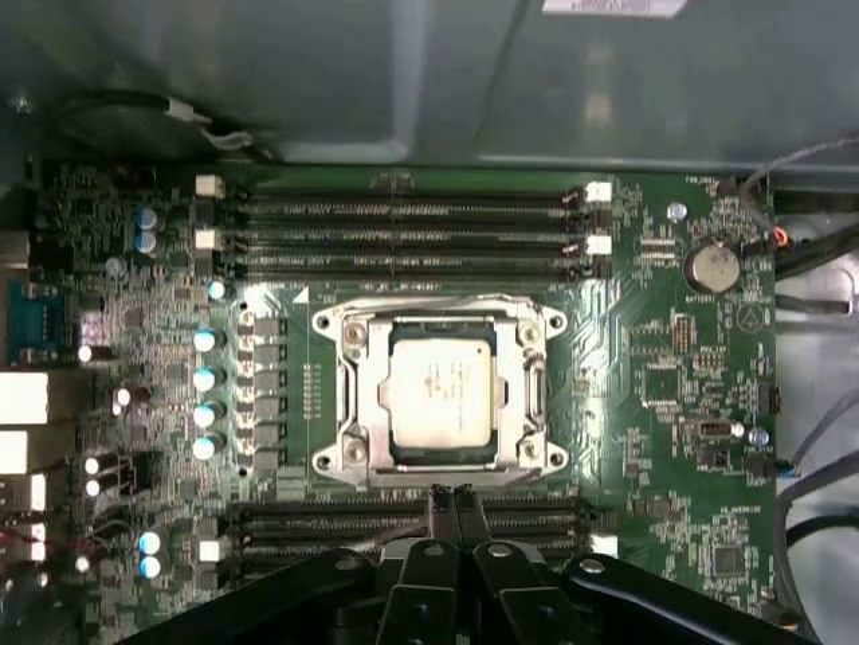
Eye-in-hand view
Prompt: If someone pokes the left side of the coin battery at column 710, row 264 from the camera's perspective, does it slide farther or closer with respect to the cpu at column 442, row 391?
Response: farther

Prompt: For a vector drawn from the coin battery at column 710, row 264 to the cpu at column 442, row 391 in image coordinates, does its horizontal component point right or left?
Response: left

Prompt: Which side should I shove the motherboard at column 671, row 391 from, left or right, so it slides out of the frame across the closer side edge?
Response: left

